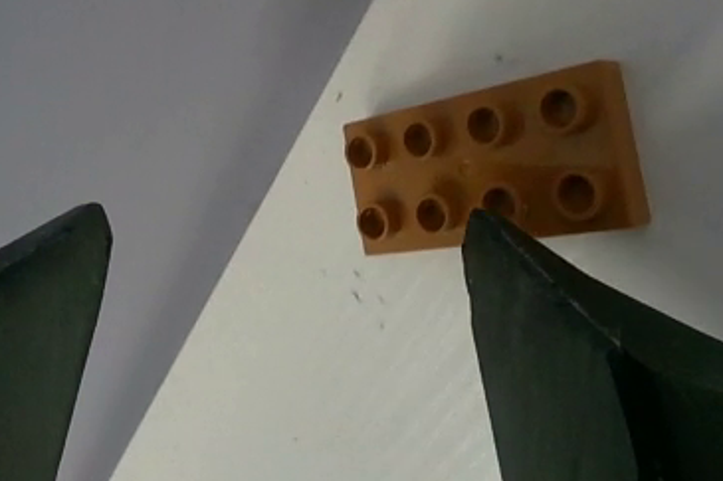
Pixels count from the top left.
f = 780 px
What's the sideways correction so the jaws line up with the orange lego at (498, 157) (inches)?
right 1.7 in
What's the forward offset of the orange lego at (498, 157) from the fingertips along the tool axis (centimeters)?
around 1.5 cm
